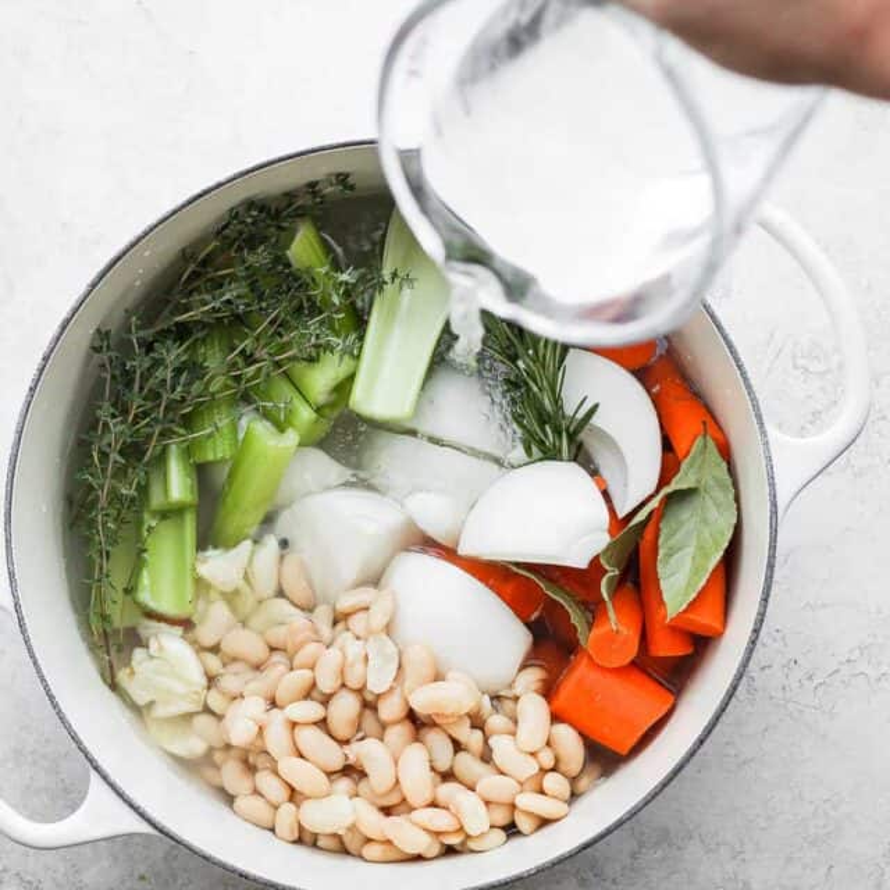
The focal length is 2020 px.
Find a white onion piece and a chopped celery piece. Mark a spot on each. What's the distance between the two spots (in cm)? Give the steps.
White onion piece: pixel (616, 427), depth ≈ 65.5 cm
Chopped celery piece: pixel (399, 330), depth ≈ 67.1 cm
Difference in the image plane ≈ 7.8 cm
Depth difference = 67.1 - 65.5 = 1.6 cm
Straight-line distance = sqrt(difference in the image plane^2 + depth difference^2) = sqrt(7.8^2 + 1.6^2) = 8.0 cm
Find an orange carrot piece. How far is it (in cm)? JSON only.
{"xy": [654, 600], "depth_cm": 65.0}
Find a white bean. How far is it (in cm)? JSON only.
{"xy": [416, 775], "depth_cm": 64.1}
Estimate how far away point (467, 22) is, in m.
0.51
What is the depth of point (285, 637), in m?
0.67
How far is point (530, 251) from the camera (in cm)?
53.4
